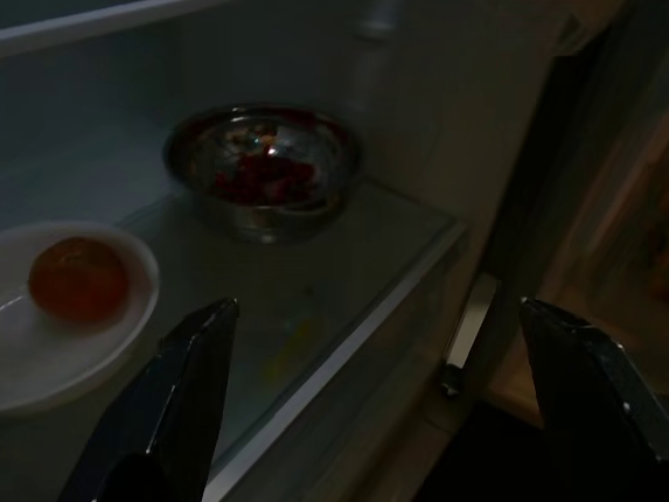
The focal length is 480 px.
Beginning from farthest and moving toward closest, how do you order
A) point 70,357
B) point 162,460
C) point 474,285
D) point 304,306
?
point 474,285 > point 304,306 > point 70,357 > point 162,460

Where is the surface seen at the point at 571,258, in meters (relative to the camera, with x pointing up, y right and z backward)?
(-0.007, 0.224, -0.436)

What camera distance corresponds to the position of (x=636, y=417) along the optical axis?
0.066 meters

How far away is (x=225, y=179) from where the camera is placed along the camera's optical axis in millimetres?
452

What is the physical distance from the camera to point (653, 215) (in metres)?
0.365

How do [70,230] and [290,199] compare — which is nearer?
[70,230]

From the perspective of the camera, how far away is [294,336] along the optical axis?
1.253ft

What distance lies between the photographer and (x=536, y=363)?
0.322 ft

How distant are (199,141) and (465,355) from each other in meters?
0.421

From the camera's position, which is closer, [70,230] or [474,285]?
[70,230]

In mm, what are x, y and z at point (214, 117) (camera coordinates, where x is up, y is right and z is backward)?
(127, -114, -454)

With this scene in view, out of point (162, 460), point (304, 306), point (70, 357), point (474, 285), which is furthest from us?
point (474, 285)

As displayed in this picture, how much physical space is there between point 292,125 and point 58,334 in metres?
0.282

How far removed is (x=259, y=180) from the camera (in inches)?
18.28

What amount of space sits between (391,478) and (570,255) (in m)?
0.351

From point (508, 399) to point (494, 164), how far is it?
1.072ft

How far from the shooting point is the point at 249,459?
11.35 inches

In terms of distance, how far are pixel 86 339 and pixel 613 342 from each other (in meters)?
0.328

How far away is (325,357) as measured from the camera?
1.163 ft

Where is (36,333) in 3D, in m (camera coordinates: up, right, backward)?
(-0.055, -0.198, -0.320)

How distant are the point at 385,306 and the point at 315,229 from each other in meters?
0.096

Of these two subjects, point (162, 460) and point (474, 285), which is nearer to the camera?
point (162, 460)

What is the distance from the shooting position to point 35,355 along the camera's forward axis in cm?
30.7
